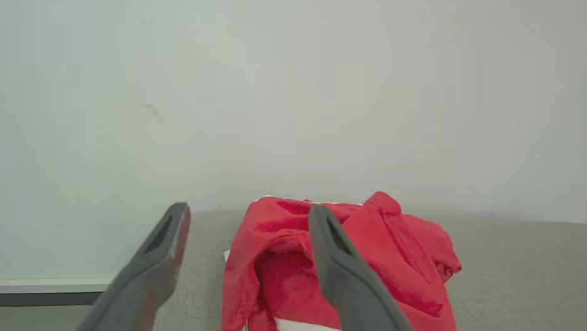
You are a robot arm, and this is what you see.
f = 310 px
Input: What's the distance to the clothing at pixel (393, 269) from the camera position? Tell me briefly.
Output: The clothing at pixel (393, 269) sits 20.3 centimetres from the camera.
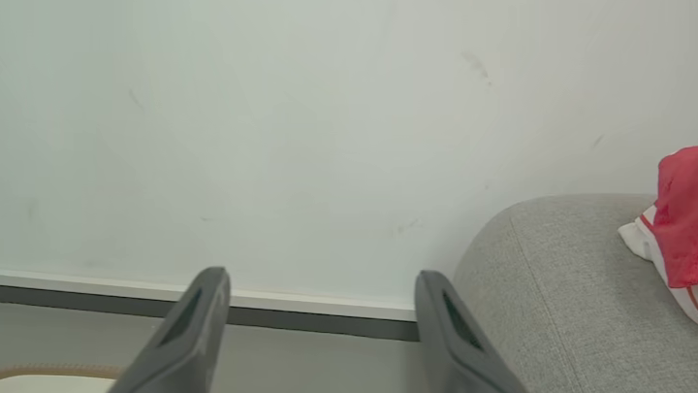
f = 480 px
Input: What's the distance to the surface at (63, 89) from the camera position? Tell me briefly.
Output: The surface at (63, 89) sits 62.3 centimetres from the camera.
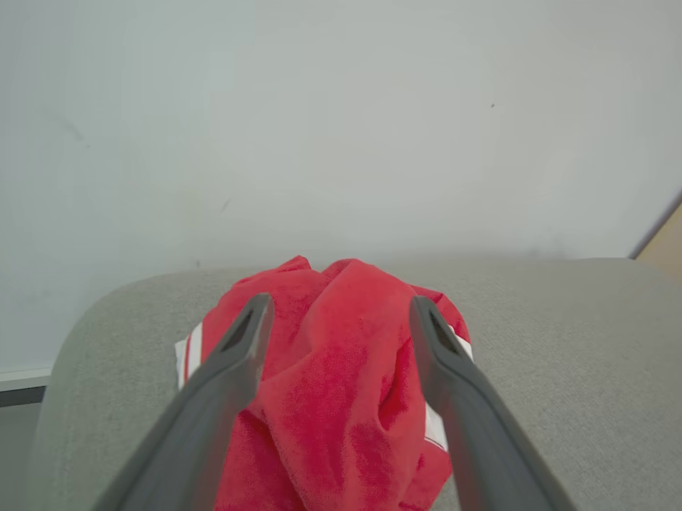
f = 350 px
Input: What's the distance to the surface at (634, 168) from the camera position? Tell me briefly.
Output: The surface at (634, 168) sits 66.6 centimetres from the camera.
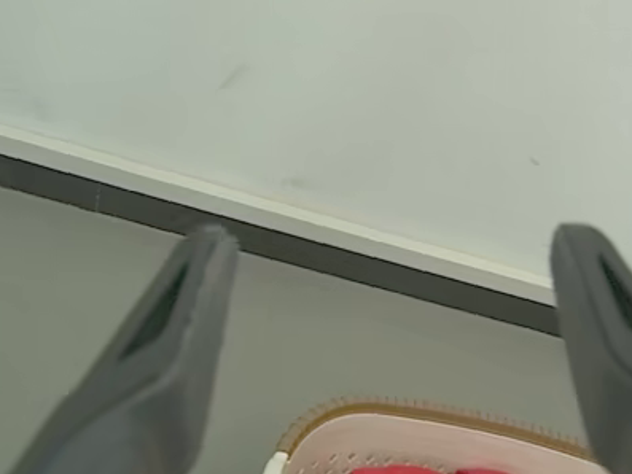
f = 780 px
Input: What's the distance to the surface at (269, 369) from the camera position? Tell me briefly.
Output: The surface at (269, 369) sits 70.7 centimetres from the camera.
